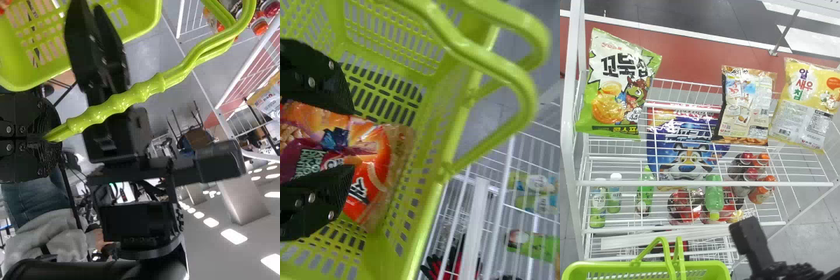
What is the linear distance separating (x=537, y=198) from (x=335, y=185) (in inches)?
25.02

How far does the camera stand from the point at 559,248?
50.2 cm

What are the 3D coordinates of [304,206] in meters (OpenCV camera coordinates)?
(-0.063, 0.036, 0.130)

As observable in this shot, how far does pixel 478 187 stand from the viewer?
72.8cm

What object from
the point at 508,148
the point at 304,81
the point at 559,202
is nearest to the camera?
the point at 304,81

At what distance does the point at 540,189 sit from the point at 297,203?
0.666m

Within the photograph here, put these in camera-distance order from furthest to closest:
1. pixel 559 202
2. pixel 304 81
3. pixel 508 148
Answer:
pixel 559 202, pixel 508 148, pixel 304 81

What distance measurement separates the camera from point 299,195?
0.127 metres

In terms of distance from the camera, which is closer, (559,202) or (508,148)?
(508,148)

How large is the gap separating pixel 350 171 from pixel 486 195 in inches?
24.93

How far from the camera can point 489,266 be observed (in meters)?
0.387

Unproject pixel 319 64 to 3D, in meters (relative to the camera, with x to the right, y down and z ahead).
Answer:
(-0.058, -0.044, 0.135)

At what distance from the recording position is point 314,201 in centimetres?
13.7

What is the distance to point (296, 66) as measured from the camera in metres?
0.125

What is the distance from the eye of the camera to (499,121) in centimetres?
130.2

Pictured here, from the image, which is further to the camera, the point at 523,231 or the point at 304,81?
the point at 523,231

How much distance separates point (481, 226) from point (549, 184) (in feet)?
0.764

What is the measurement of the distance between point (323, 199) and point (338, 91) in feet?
0.231

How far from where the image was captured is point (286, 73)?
120mm

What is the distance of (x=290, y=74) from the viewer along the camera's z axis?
121mm

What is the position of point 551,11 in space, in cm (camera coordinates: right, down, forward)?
(100.9, -99.1, 169.0)

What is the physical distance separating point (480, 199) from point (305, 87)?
0.671 metres
